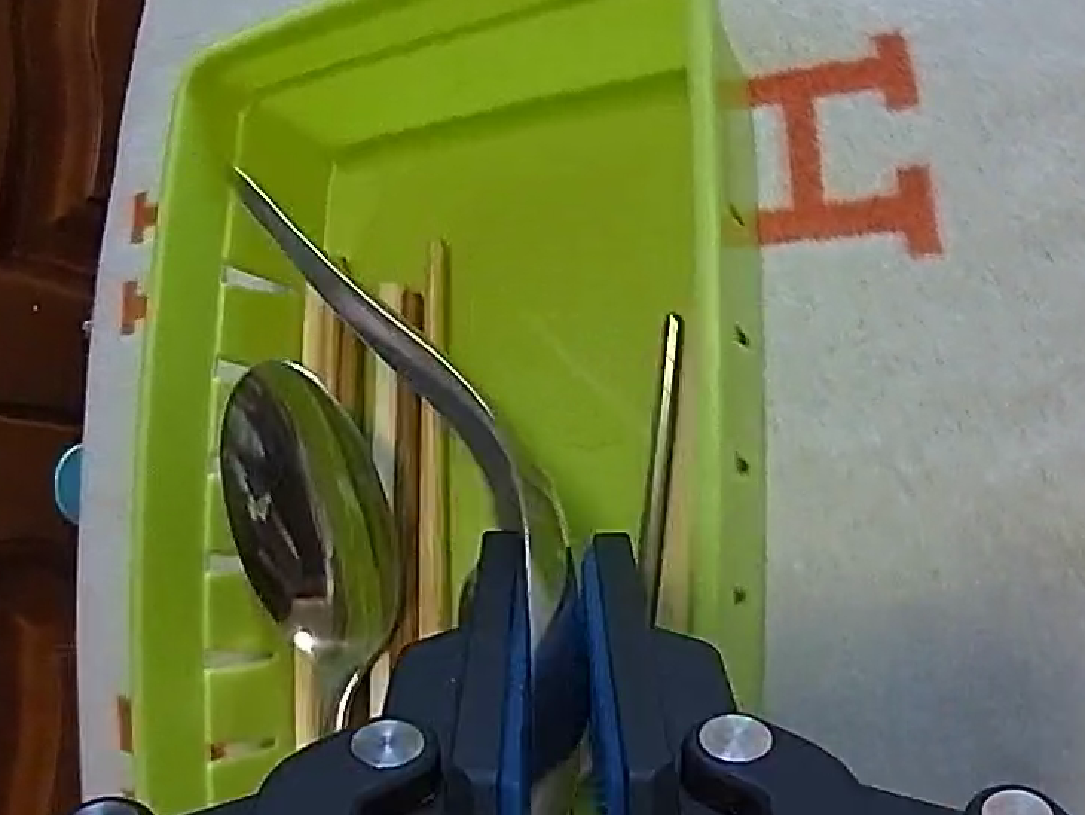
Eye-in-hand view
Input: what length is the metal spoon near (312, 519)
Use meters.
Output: 0.063 meters
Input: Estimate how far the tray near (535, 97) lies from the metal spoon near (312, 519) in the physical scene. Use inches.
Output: 3.7 inches
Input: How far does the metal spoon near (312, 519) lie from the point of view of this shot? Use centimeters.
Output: 16.2 centimeters
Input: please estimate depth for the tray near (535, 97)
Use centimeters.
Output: 18.5 centimeters
